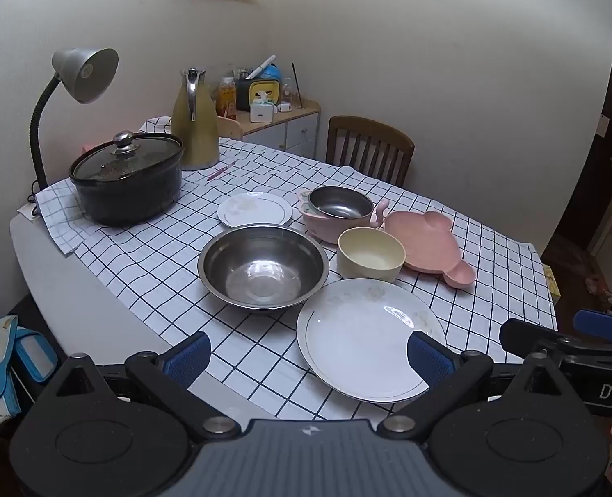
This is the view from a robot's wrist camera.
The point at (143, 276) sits 47 centimetres from the camera.
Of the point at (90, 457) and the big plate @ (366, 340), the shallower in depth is the point at (90, 457).
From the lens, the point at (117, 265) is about 47 centimetres away.
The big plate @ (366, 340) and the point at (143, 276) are 37 centimetres apart.
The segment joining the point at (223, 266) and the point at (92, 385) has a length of 42 centimetres.
